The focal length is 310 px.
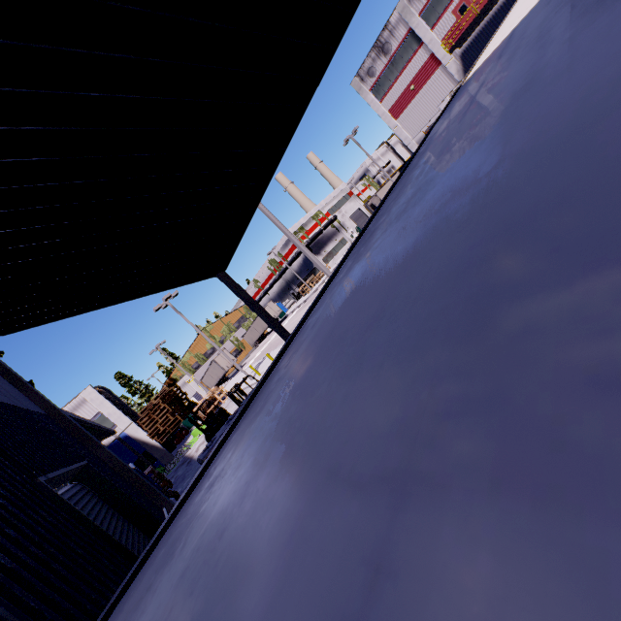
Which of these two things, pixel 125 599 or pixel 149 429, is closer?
pixel 125 599

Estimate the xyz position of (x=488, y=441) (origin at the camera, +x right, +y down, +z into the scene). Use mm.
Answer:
(220, 162, 383)

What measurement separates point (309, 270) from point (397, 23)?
127ft

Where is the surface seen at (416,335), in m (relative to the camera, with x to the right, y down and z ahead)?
(0.24, 0.06, 0.71)

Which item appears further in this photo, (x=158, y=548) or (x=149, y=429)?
(x=149, y=429)

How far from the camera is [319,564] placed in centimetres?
48

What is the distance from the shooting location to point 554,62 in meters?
1.31

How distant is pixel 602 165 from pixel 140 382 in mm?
61879

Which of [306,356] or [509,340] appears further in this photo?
[306,356]

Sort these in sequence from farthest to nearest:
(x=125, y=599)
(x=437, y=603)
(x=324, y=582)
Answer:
1. (x=125, y=599)
2. (x=324, y=582)
3. (x=437, y=603)

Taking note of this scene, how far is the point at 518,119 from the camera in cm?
118

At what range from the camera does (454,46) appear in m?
28.1

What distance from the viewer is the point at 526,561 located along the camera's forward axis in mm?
276

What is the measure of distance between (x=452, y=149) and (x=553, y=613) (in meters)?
2.11

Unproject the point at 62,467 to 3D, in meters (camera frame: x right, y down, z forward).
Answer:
(-3.20, 2.02, 4.01)

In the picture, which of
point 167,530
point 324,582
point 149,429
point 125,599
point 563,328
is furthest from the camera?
point 149,429

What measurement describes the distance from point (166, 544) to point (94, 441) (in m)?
7.94

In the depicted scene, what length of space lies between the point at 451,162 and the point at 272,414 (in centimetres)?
155

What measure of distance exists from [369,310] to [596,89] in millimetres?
837

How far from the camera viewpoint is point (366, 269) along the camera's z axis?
1586 millimetres

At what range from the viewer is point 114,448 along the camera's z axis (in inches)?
1072

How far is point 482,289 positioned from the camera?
61cm

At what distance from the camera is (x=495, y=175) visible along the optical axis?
0.99 metres
